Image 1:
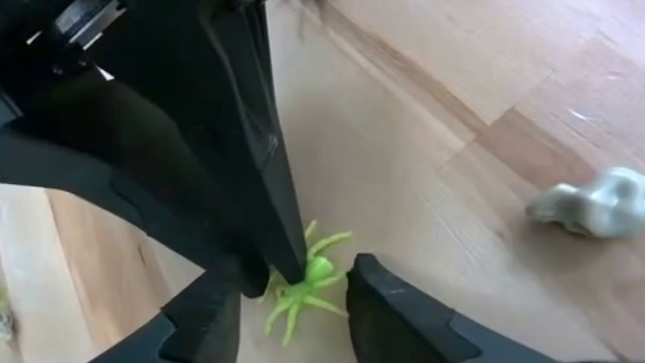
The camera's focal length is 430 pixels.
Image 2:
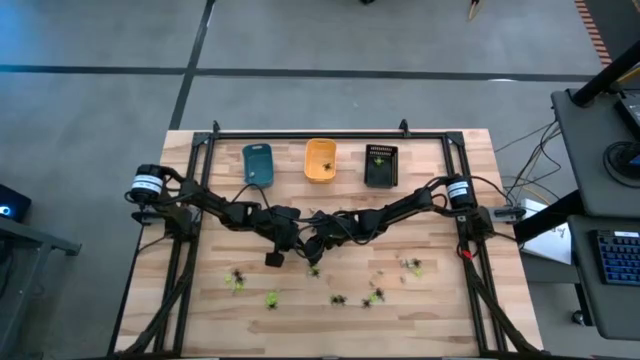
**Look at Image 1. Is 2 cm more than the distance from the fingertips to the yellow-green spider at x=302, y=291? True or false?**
true

